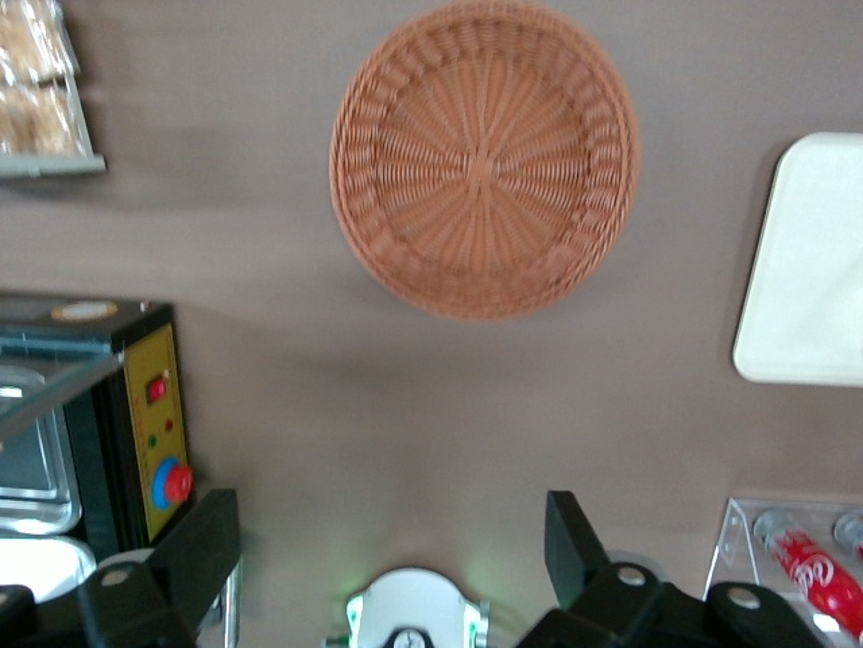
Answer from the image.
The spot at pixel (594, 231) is 4.2 centimeters above the work surface.
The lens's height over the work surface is 57.1 centimeters.
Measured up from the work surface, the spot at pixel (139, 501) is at 11.2 centimeters.
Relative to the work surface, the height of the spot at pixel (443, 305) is 5.0 centimeters.
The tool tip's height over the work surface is 43.3 centimeters.
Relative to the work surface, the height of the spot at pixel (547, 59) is 2.9 centimeters.
